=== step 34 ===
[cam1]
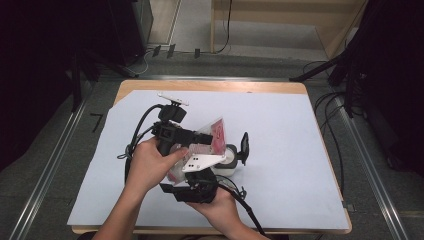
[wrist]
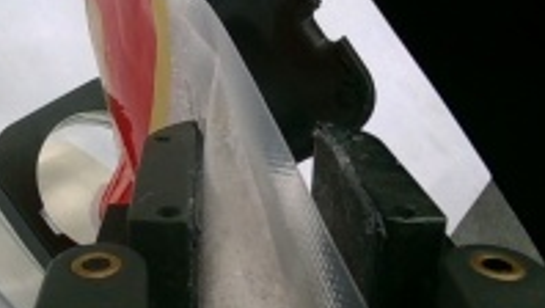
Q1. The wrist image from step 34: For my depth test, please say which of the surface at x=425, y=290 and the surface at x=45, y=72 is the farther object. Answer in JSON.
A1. {"value": "surface at x=45, y=72"}

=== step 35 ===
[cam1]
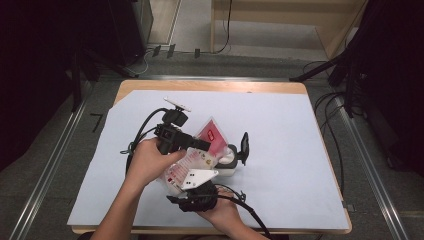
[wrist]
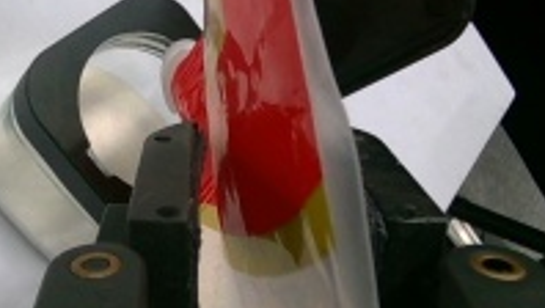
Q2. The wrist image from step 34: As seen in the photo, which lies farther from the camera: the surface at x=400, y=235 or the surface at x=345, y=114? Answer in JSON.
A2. {"value": "surface at x=345, y=114"}

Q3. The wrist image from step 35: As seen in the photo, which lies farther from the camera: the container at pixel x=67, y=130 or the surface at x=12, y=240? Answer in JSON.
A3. {"value": "surface at x=12, y=240"}

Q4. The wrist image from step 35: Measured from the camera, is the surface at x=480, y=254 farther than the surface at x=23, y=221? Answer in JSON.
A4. {"value": false}

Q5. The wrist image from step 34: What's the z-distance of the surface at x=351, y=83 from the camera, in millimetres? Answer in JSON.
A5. {"value_mm": 205}

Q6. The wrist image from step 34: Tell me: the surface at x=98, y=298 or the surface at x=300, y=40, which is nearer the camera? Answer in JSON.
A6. {"value": "surface at x=98, y=298"}

